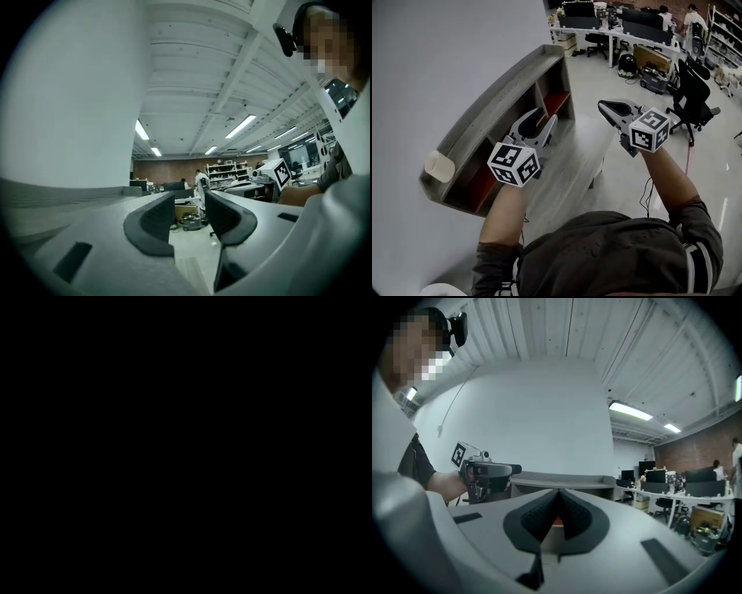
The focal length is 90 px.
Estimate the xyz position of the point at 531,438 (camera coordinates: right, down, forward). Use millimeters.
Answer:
(-201, -55, 635)

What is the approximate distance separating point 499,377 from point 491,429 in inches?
29.09

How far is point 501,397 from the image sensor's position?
28.14 inches

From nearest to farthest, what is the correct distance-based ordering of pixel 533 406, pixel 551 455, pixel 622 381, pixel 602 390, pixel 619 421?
pixel 551 455 → pixel 533 406 → pixel 602 390 → pixel 622 381 → pixel 619 421

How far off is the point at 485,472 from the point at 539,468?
1.493ft

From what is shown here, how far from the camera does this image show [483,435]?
24.29 inches

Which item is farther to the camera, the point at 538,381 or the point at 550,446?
the point at 538,381

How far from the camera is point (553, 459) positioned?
60.6cm

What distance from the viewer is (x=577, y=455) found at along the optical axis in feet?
2.027

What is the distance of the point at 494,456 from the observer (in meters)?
0.587

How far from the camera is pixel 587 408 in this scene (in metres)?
0.717

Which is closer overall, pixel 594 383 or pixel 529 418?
pixel 529 418

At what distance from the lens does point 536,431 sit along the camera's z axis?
65.0 cm

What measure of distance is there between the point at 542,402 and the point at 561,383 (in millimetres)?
319

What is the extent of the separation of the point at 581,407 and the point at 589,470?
0.528m

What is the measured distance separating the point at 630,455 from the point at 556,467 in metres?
4.290

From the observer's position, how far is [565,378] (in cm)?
80.2

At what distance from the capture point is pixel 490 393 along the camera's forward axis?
72.5 centimetres

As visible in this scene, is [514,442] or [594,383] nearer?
[514,442]

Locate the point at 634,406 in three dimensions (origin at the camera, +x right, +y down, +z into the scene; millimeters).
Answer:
(1409, -731, 1247)

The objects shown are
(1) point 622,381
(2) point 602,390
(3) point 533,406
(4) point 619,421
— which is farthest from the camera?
(4) point 619,421

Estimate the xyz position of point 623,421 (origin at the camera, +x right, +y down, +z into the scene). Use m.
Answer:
(2.090, -0.774, 2.374)

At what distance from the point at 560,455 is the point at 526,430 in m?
0.319
